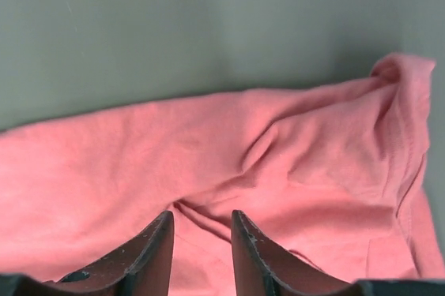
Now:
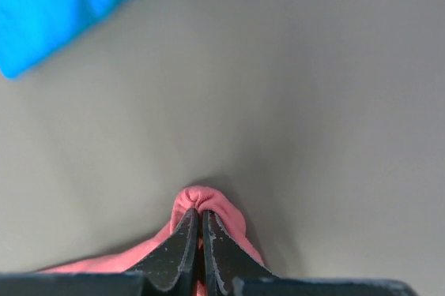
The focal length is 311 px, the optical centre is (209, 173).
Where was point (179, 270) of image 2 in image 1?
on the gripper
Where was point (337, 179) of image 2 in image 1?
out of view
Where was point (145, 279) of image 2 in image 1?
on the gripper
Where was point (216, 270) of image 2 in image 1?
on the gripper
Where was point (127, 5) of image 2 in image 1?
out of view
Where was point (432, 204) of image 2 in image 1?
out of view
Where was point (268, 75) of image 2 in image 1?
out of view
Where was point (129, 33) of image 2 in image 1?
out of view
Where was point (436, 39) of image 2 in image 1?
out of view
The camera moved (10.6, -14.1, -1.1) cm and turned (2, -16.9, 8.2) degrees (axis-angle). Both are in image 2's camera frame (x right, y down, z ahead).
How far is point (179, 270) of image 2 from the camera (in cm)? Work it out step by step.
Match in image 1: it moves with the camera, so can't triangulate
Depth ≈ 7.9 cm
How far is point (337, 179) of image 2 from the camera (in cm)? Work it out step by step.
Match in image 1: out of view, so can't triangulate
Depth ≈ 12.7 cm
